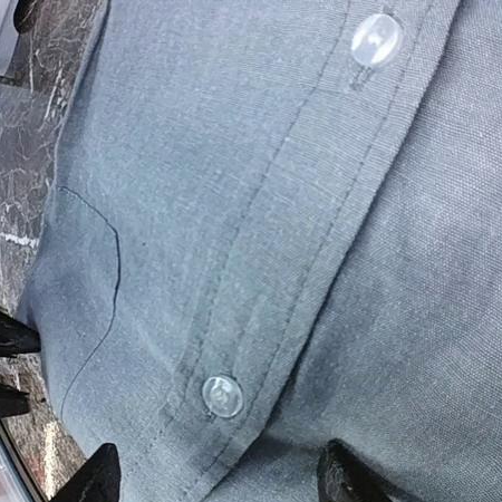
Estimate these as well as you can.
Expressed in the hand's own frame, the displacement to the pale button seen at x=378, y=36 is 0.032 metres to the right, 0.102 metres up and 0.014 metres forward.
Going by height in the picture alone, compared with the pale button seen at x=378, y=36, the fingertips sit lower.
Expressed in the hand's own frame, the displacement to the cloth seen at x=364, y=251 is 0.028 metres to the right, 0.059 metres up and 0.004 metres forward.
